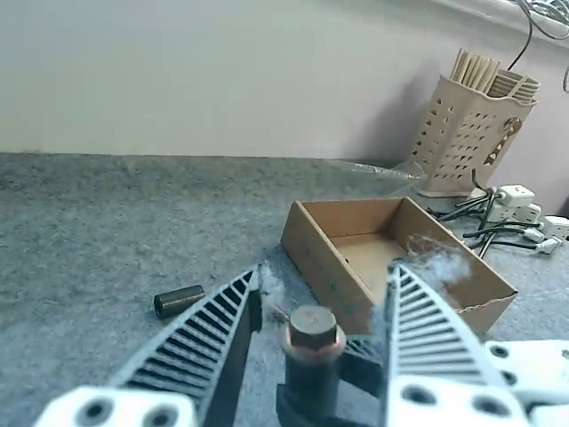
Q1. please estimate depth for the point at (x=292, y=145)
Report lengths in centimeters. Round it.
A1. The depth is 57 cm.

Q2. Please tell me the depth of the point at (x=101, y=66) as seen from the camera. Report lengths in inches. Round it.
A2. The depth is 16 in.

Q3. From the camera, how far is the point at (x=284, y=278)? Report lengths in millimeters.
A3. Estimated at 359 mm.

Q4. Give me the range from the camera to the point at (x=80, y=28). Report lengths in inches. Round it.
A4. That's 15 in.

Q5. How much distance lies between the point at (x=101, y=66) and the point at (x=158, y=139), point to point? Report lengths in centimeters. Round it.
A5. roughly 10 cm

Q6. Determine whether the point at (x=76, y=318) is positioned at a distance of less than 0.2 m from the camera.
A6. no

